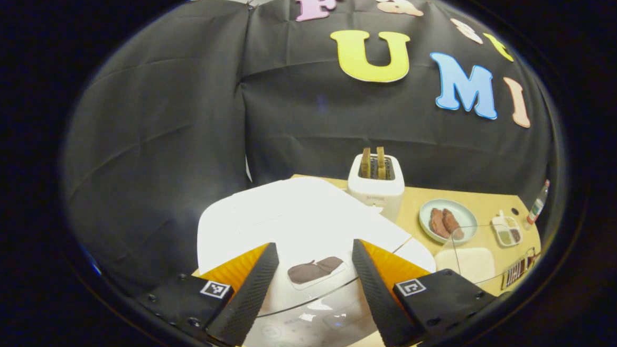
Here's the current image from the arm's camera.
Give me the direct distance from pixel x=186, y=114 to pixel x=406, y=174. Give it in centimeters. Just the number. 100.1
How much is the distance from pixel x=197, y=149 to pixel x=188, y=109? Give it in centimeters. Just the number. 21.6
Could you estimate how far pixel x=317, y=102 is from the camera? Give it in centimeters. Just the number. 66.0
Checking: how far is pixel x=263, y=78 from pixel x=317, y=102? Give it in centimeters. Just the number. 32.8
